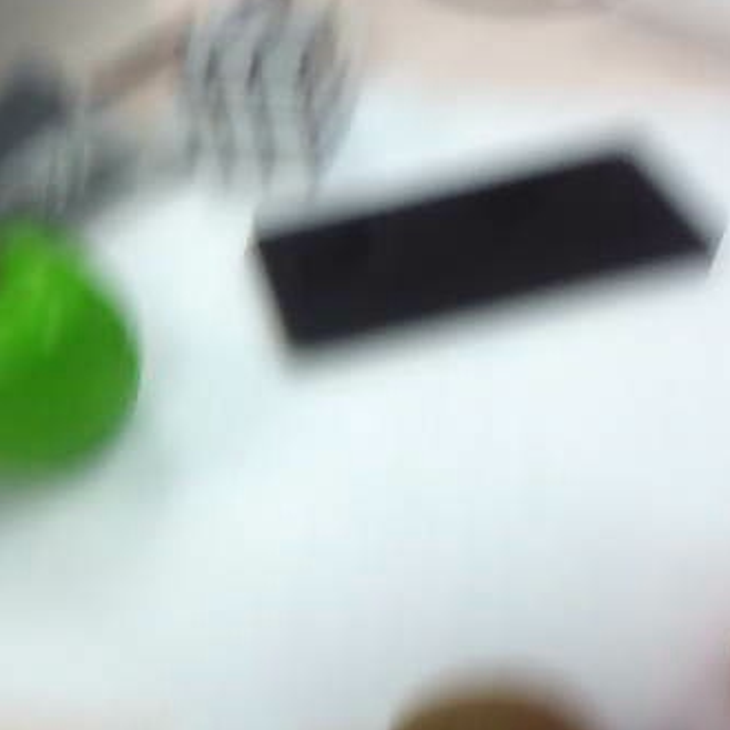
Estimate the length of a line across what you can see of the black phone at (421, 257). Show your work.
Physical size ≈ 15.7 cm
Edge pixels: (271, 291), (672, 202)
Size in pixels = √((672 - 271)² + (291 - 202)²) = 411 px
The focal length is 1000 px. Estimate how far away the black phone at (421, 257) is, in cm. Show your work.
Depth = focal length × physical size / size in pixels = 1000 × 15.7 / 411 = 38.2 cm
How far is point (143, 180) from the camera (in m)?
0.461
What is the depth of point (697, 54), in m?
0.472
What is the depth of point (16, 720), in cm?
29.1
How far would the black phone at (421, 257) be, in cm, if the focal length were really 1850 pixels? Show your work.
Depth = focal length × physical size / size in pixels = 1850 × 15.7 / 411 = 70.7 cm
